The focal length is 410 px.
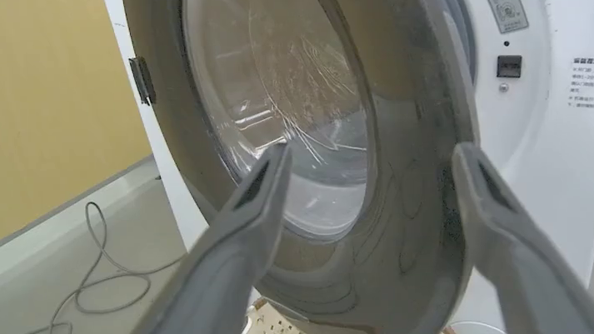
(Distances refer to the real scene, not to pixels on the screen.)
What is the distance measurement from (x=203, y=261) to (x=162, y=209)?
3.922ft

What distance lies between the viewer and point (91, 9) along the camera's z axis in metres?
1.10

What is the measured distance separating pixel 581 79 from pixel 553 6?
0.230ft

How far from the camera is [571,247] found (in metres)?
0.40

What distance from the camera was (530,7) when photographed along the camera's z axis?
1.065 feet

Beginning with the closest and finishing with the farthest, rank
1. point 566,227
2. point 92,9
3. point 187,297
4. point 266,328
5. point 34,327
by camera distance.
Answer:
point 187,297 < point 566,227 < point 266,328 < point 34,327 < point 92,9

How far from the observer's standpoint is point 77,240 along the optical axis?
1.17 m

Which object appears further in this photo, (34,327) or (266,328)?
(34,327)

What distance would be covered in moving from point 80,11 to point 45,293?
2.211 feet

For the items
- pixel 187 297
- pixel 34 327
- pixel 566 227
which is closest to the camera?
pixel 187 297

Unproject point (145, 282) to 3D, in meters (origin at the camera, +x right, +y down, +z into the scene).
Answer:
(-0.320, 0.248, 0.958)

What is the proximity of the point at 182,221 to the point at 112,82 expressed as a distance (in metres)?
0.65

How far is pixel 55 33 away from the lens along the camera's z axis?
1048mm

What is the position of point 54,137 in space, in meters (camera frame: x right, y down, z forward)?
(-0.595, -0.075, 1.107)

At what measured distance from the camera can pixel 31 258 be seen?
44.16 inches

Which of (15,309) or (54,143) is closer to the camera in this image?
(15,309)

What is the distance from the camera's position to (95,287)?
0.98 meters

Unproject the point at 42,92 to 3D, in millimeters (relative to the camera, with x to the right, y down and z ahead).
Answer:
(-601, -179, 1058)

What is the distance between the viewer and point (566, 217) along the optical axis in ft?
1.27

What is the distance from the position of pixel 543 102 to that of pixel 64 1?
1114 mm

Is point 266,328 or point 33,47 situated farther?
point 33,47

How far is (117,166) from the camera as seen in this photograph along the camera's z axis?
126.5 cm

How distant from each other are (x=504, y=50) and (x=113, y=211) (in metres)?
1.18
